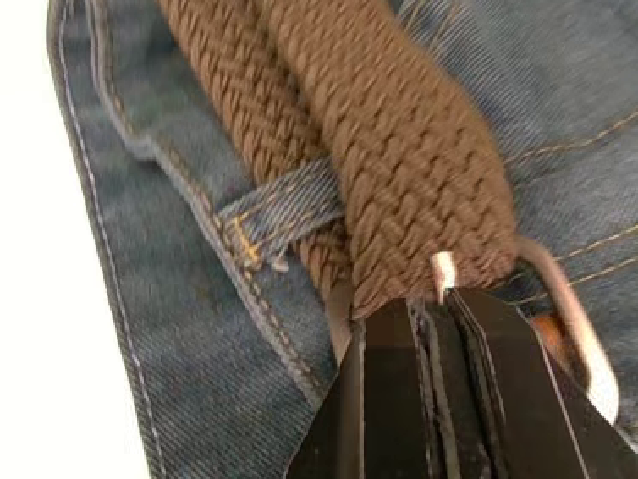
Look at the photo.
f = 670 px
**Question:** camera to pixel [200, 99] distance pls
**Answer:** Somewhere near 160 millimeters.

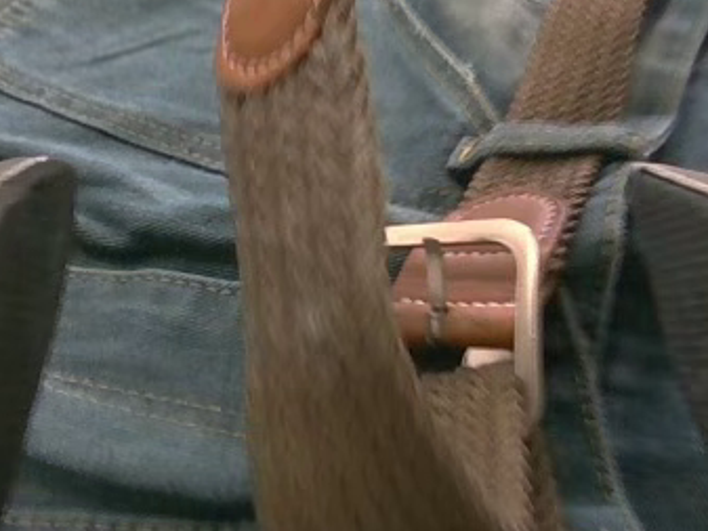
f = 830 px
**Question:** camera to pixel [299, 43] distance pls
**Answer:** Somewhere near 122 millimeters.

